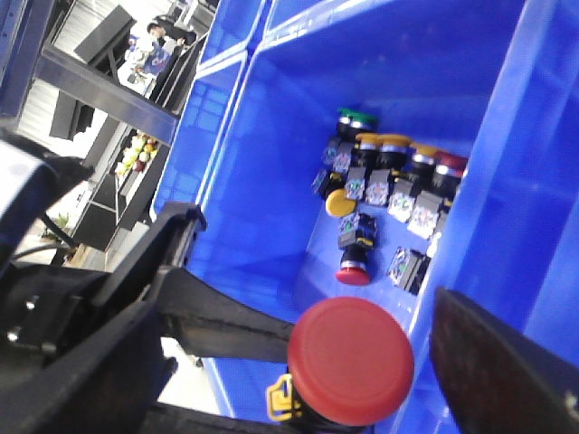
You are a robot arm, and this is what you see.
If the only one of the yellow cap located at x=338, y=207 and the red button located at x=350, y=361 left unmoved is the one nearest the lens, is the yellow cap located at x=338, y=207 left unmoved? Answer in JSON.
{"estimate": "no"}
In a depth visualization where nearer surfaces are drawn brighter, which would appear brighter, the red button located at x=350, y=361 or the yellow cap located at x=338, y=207? Answer in JSON.
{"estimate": "the red button"}
If the photo is rotated 90 degrees clockwise, which ends up farther right: the red button located at x=350, y=361 or the yellow cap located at x=338, y=207? Answer in JSON.
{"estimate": "the yellow cap"}
